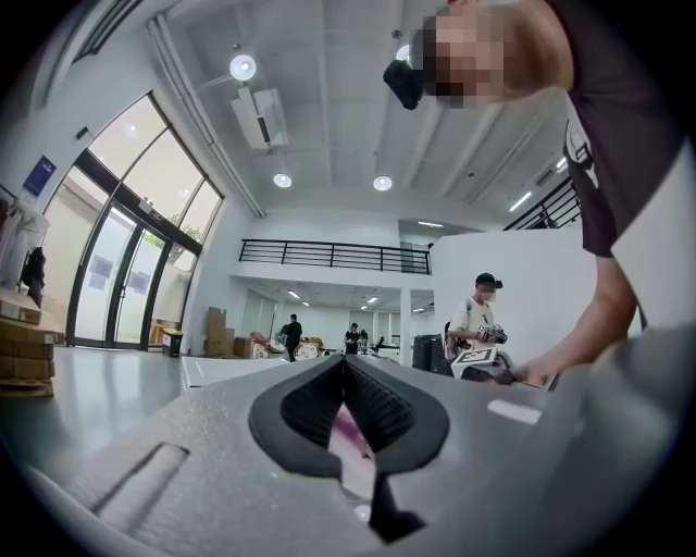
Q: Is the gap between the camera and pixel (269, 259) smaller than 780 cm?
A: yes
